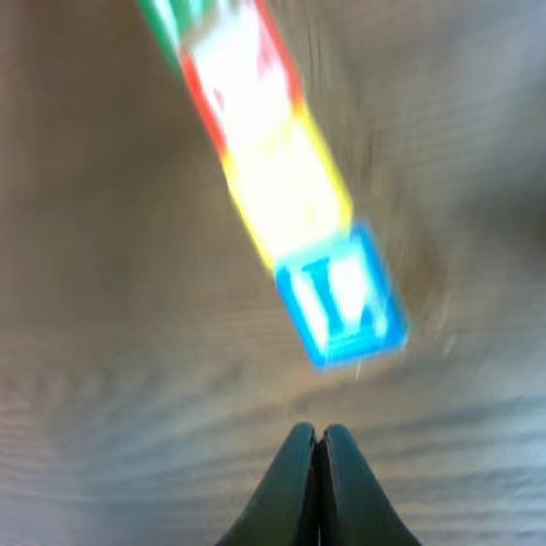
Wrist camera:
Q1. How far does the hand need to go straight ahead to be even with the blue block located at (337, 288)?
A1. 0.037 m forward.

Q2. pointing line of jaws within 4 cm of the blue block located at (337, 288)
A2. yep

